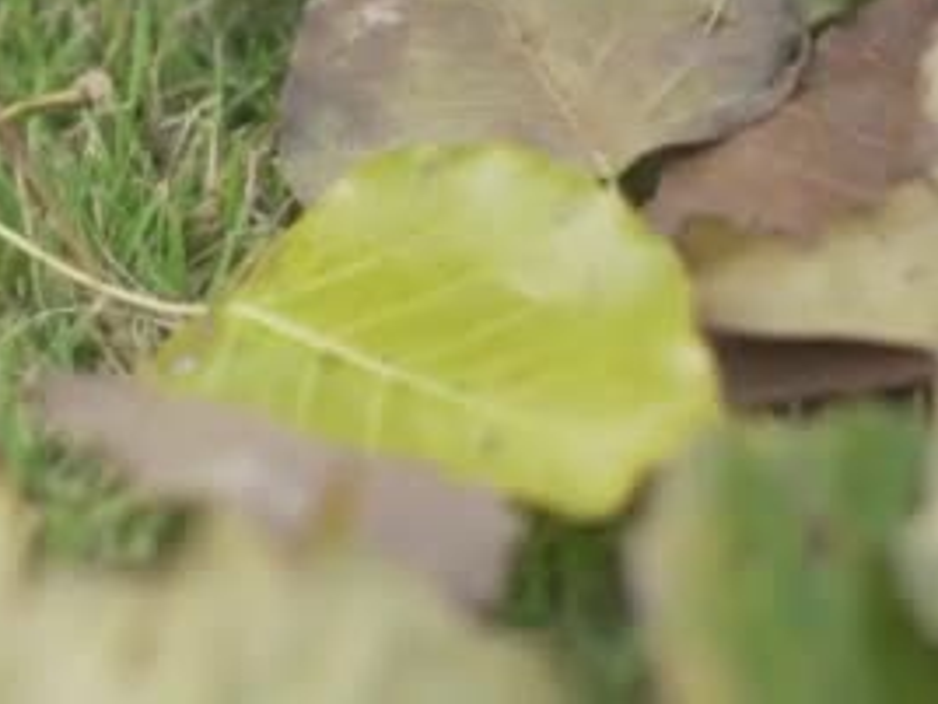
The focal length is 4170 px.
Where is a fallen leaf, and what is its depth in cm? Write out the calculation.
Location: (470, 330)
Edge pixels: (218, 302), (708, 359)
Size in pixels = √((708 − 218)² + (359 − 302)²) = 493 px
Physical size ≈ 10.4 cm
Depth = focal length × physical size / size in pixels = 4170 × 10.4 / 493 = 88.0 cm
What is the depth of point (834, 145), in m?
0.93
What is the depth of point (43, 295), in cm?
96.3
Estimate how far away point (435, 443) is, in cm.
85.6
